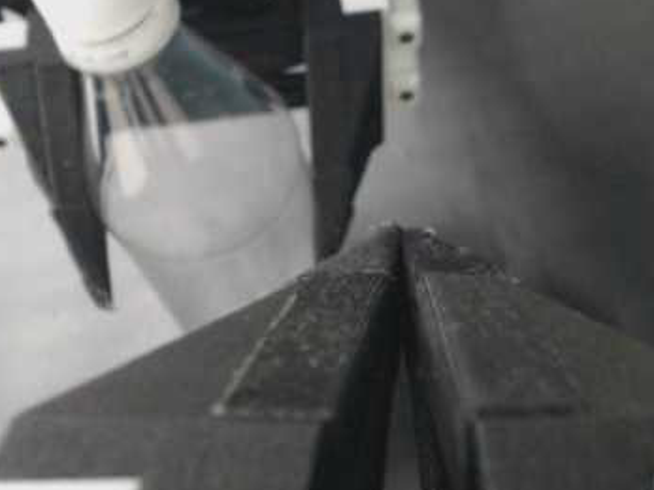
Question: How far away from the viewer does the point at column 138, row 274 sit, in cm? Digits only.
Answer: 52.9

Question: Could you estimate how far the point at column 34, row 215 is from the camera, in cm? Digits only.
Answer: 57.3

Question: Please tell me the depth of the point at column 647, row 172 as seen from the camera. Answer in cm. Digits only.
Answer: 49.4

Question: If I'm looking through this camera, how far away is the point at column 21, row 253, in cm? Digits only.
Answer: 55.8

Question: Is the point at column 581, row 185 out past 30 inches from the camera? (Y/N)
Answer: N

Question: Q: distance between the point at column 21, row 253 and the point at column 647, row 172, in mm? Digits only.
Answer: 277

